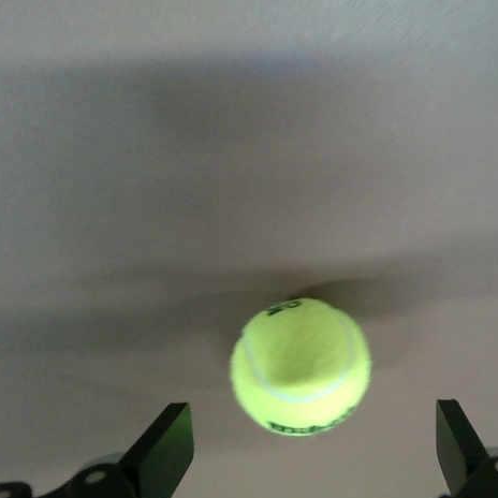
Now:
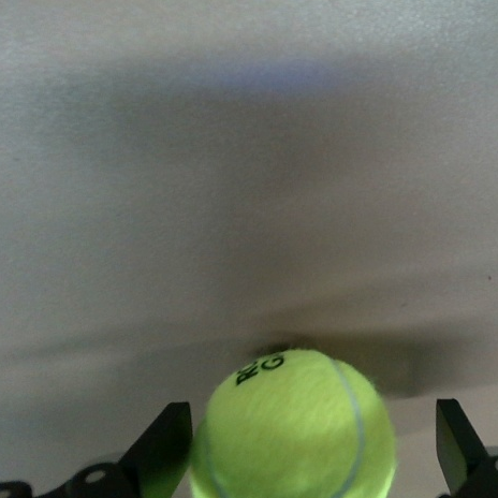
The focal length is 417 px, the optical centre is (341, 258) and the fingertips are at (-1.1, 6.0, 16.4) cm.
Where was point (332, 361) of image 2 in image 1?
[333, 307]
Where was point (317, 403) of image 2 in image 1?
[324, 329]
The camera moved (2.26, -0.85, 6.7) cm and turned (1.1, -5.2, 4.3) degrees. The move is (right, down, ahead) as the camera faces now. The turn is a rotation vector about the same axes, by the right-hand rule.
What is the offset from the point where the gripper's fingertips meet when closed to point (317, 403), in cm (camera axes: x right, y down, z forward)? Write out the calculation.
Match in image 1: (324, 329)
Lens distortion: small
Corrected for the turn = (324, 329) rotated by (-1.1, 5.2, -4.3) degrees = (368, 337)
Disparity in y = 337 − 403 = -66 px
Pixels from centre = 337 − 258 = 79 px
Depth = (focal length × move down − pixels from centre × move ahead) ÷ disparity = (417 × (-0.85) − 79 × 6.7) ÷ (-66) = (-354.45 − 529.3) ÷ (-66) = -883.75 ÷ (-66) = 13.4 cm
Right of the camera = (x − centre x) × depth ÷ focal length = (317 − 341) × 13.4 ÷ 417 = -0.8 cm
Down from the camera = (y − centre y) × depth ÷ focal length = (403 − 258) × 13.4 ÷ 417 = 4.7 cm
From the fingertips = (right, down, depth) − fingertips = (-0.8, 4.7, 13.4) − (-1.1, 6.0, 16.4) = (0.3, -1.3, -3.0) cm
Between the fingers? maybe
